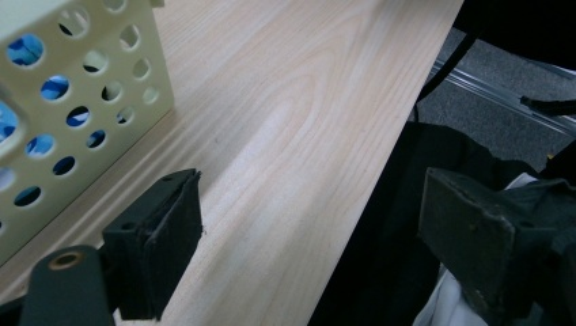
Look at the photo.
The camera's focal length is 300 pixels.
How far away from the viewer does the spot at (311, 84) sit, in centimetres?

17.6 centimetres

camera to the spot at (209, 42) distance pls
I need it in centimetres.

18.3 centimetres

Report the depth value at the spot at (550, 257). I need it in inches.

2.4 inches

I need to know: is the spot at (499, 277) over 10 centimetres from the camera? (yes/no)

No

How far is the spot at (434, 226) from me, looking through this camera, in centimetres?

8.6 centimetres

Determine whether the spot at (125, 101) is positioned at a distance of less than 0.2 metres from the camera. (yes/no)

Yes

